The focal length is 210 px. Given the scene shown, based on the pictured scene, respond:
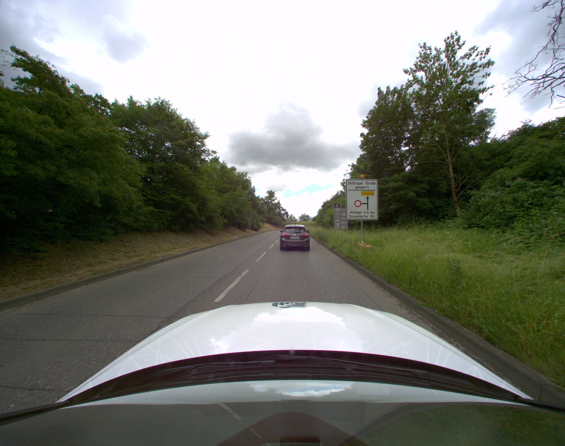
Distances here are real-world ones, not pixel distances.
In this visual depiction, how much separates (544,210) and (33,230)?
17.8 meters

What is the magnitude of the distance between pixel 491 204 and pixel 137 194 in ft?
54.3

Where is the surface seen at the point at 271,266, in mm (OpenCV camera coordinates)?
(-554, 1617, 7713)

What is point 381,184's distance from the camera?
61.3ft

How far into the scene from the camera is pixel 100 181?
5636 mm

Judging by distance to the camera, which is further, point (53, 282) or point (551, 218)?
point (551, 218)

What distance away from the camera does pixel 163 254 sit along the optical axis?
939cm

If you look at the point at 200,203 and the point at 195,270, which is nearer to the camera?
the point at 195,270

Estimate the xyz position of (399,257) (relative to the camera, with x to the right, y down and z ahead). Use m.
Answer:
(2.60, 0.82, 4.87)

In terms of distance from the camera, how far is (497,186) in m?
11.7

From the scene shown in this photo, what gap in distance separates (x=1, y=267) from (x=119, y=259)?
2869 mm

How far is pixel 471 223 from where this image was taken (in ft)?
39.4

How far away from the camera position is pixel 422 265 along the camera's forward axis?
423cm

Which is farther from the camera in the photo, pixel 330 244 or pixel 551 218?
pixel 330 244

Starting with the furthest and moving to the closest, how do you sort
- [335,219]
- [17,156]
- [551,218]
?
[335,219]
[551,218]
[17,156]

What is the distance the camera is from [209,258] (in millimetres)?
9476

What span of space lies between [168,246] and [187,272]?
6.13 m

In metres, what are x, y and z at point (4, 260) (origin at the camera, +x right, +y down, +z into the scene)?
(-7.47, 1.01, 5.61)

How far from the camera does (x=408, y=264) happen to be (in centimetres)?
473

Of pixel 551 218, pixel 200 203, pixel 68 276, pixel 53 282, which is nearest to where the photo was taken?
pixel 53 282

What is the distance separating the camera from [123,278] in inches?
237

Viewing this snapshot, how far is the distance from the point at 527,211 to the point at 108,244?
1786cm

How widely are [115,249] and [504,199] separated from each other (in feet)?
54.8
